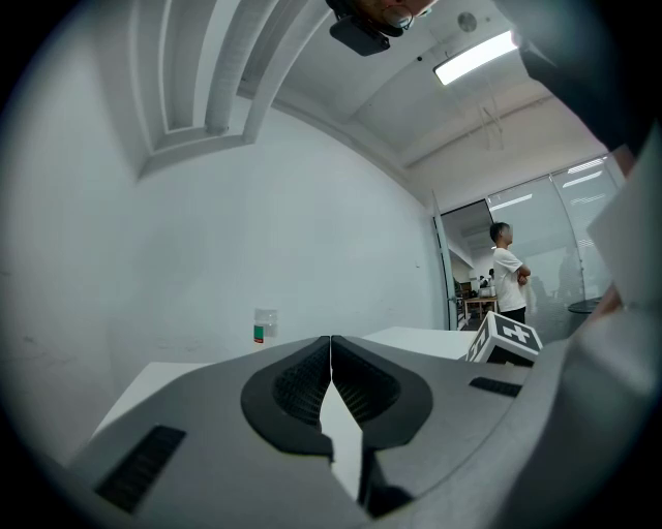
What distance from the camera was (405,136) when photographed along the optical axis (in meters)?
2.136

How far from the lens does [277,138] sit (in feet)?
2.963

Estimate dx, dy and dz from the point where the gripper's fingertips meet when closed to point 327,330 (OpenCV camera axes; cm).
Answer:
(-2.8, 33.0, 74.2)

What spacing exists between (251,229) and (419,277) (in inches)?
69.18

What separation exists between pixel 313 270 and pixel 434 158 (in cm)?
329.1

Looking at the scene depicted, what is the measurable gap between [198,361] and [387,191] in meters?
2.074

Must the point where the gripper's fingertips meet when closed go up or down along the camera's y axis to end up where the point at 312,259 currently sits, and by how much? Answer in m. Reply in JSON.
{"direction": "up", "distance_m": 0.074}

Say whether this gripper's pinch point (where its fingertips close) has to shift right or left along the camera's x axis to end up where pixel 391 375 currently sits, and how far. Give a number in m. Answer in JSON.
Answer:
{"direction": "right", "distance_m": 0.019}

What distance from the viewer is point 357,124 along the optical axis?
1.930m

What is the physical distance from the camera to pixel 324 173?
3.585 ft

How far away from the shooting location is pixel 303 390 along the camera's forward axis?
0.073m

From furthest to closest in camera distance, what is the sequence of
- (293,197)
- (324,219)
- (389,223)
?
(389,223) → (324,219) → (293,197)

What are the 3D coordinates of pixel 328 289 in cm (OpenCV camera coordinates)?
(-1.4, 15.7, 91.2)

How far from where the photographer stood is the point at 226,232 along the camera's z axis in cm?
64.3

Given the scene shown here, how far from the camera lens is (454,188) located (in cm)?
218.8

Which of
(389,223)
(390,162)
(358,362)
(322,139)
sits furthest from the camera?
(390,162)

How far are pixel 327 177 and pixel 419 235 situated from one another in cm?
150.5

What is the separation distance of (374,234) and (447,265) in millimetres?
1868

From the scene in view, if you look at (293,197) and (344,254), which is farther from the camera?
(344,254)

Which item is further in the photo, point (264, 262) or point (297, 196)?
point (297, 196)

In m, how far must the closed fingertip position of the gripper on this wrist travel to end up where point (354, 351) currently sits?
0.027

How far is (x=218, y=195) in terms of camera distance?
0.641 meters

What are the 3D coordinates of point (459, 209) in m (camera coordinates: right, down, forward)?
(2.246, -0.948, 2.186)

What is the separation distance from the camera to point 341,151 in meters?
1.296

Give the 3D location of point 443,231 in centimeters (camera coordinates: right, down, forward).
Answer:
(194.3, -54.6, 233.6)

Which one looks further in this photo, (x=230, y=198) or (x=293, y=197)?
(x=293, y=197)

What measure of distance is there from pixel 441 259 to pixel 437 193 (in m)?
1.246
